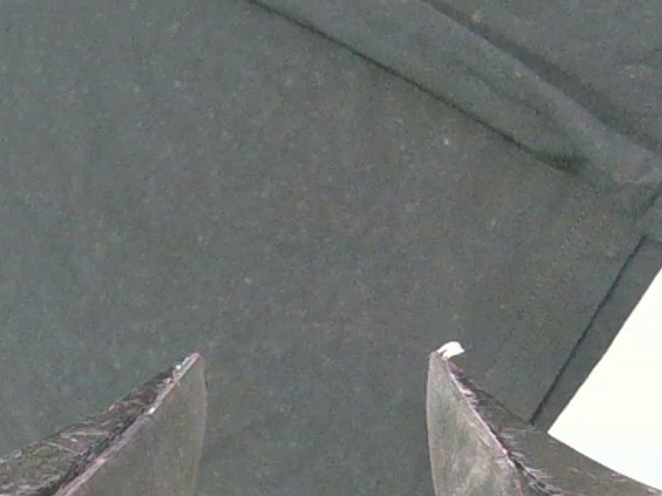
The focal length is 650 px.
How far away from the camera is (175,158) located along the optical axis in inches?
10.68

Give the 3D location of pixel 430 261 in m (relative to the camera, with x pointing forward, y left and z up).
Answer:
(0.241, -0.037, -0.005)

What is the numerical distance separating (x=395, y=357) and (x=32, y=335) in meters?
0.161

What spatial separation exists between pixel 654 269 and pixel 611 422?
0.055 meters

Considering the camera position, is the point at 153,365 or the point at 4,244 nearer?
the point at 153,365

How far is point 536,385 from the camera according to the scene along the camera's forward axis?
22.8 cm

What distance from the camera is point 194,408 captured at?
5.27 inches

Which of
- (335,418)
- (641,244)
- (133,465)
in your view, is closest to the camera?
(133,465)

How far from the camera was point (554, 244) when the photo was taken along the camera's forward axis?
0.230 metres

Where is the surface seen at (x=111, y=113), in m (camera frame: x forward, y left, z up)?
(0.280, 0.093, 0.057)

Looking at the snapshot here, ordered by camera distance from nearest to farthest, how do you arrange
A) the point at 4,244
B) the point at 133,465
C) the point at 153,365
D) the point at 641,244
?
the point at 133,465, the point at 641,244, the point at 153,365, the point at 4,244

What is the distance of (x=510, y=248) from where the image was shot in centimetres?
23.4

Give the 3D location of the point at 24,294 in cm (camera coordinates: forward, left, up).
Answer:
(28.7, 13.5, -2.1)

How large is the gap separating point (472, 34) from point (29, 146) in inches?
7.63

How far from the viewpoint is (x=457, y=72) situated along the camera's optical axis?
0.234 m

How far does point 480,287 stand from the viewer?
0.773ft

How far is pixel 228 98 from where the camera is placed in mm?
267

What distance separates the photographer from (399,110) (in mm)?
248

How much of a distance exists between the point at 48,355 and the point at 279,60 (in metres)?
0.160

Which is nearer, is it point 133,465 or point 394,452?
point 133,465

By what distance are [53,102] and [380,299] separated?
168 mm

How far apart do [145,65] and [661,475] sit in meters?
0.252
